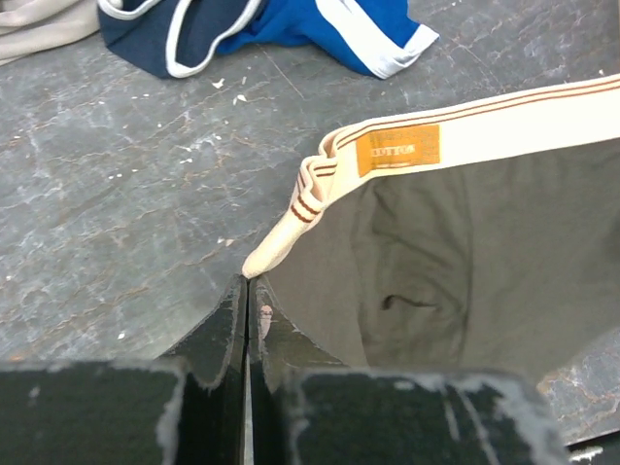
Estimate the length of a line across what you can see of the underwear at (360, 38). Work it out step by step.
Actual span ≈ 17.9 cm
Edge pixels: (229, 38), (436, 38)
Span in the image = 436 − 229 = 207 px
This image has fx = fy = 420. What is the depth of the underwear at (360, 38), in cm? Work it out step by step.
Depth = focal length × actual span / span in the image = 420 × 17.9 / 207 = 36.3 cm
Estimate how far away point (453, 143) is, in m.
0.24
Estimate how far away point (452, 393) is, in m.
0.03
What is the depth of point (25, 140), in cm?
36.6
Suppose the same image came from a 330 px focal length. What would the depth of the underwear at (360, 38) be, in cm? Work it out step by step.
Depth = focal length × actual span / span in the image = 330 × 17.9 / 207 = 28.5 cm
